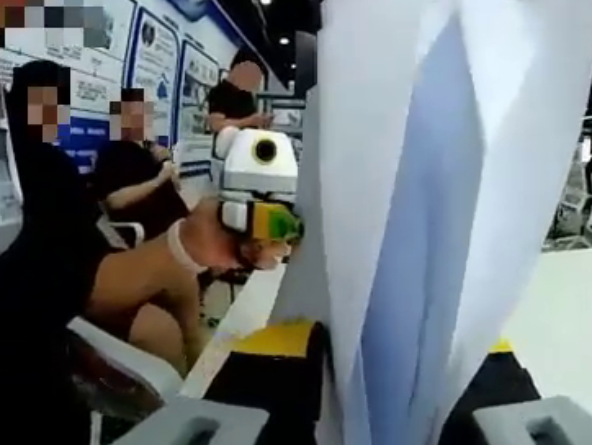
- nearer item, the point at (174, 136) vs the point at (233, 187): point at (233, 187)
- nearer item, the point at (535, 274) vs the point at (587, 179): point at (535, 274)
- nearer item, the point at (154, 95) vs the point at (587, 321): point at (587, 321)
- estimated depth of the point at (206, 82) (m): 3.22
- range the point at (587, 321) to the point at (535, 274) (m): 0.25
- the point at (154, 95) distance from the point at (587, 179) (m): 4.00
